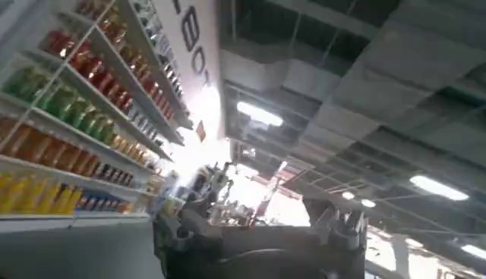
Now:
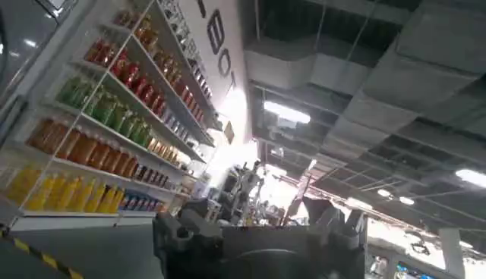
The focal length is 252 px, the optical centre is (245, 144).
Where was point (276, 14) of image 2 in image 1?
[252, 16]
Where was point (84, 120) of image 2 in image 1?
[36, 114]
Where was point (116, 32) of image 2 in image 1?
[77, 21]
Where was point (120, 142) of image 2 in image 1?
[79, 139]
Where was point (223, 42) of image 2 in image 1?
[198, 41]
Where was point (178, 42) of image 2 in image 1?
[148, 37]
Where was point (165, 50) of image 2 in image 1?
[133, 45]
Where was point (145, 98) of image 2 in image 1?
[109, 94]
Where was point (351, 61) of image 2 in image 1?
[323, 69]
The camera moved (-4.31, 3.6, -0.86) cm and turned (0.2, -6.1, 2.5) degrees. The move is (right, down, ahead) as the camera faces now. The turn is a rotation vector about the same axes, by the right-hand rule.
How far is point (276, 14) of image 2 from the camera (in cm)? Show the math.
In image 1: (252, 16)
Lens distortion: small
Without the rotation = (252, 16) rotated by (-0.2, 6.1, -2.5) degrees = (273, 15)
Parallax in x = 273 - 276 = -3 px, too small to triangulate
Depth by eye ~ 487.8 cm
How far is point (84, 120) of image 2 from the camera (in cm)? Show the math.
In image 1: (36, 114)
Lens distortion: small
Without the rotation = (36, 114) rotated by (-0.2, 6.1, -2.5) degrees = (77, 125)
Parallax in x = 77 - 84 = -7 px, too small to triangulate
Depth by eye ~ 164.9 cm
